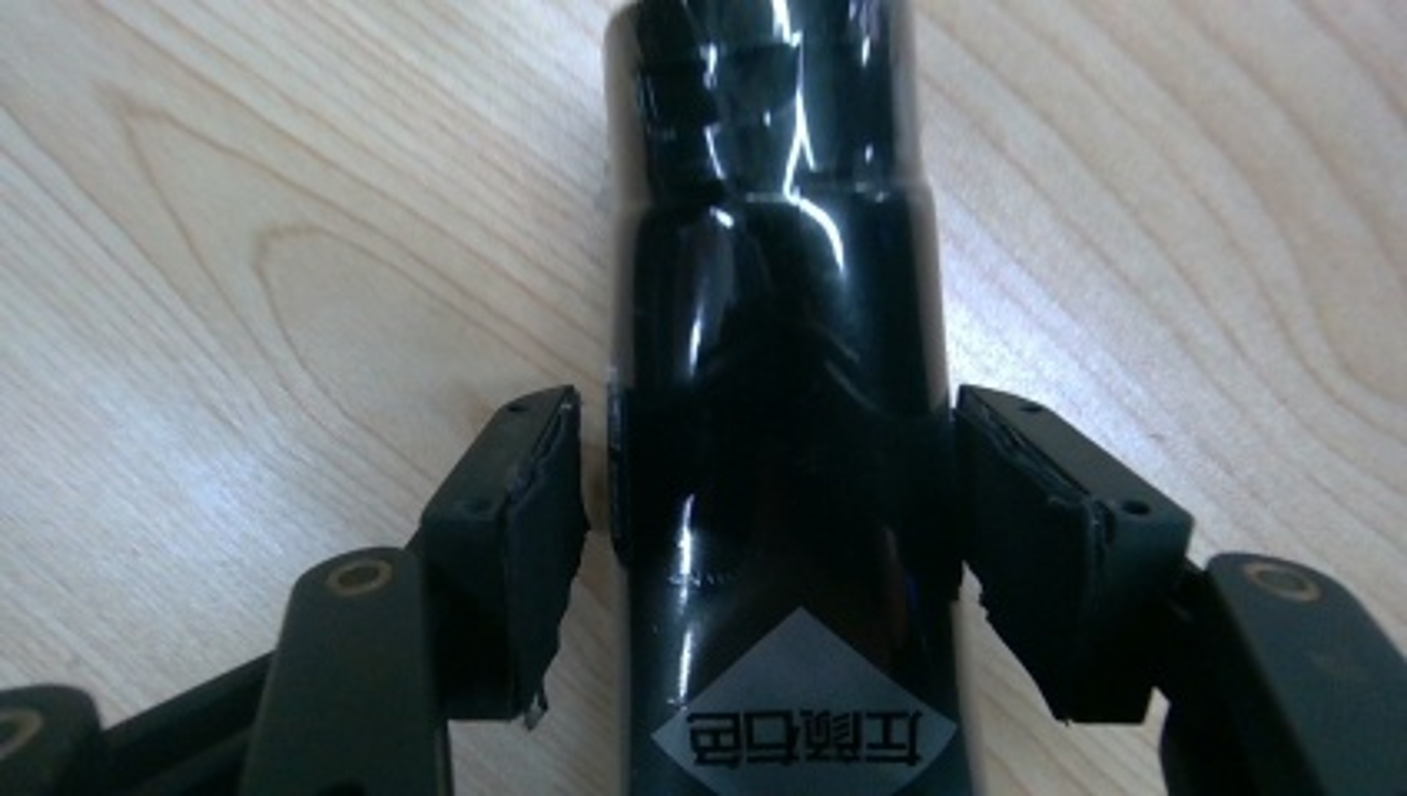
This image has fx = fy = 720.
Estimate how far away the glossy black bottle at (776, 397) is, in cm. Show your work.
Physical size: about 3.6 cm
Opposite edges: (611, 405), (943, 390)
Size in pixels = sqrt((943 - 611)^2 + (405 - 390)^2) = 332 px
Depth = focal length * physical size / size in pixels = 720 * 3.6 / 332 = 7.8 cm
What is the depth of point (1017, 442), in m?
0.079
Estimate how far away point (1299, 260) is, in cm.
11.5
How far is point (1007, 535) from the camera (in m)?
0.078
